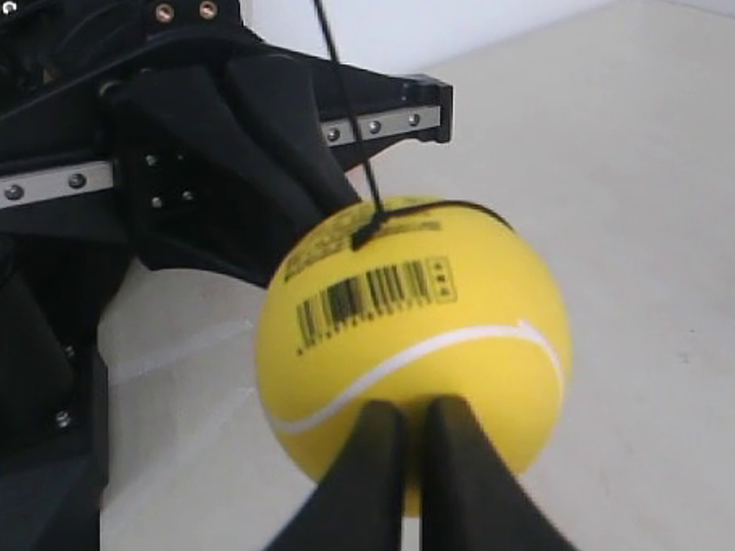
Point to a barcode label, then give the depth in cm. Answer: [371, 284], 12.0 cm
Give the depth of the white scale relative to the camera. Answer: not in view
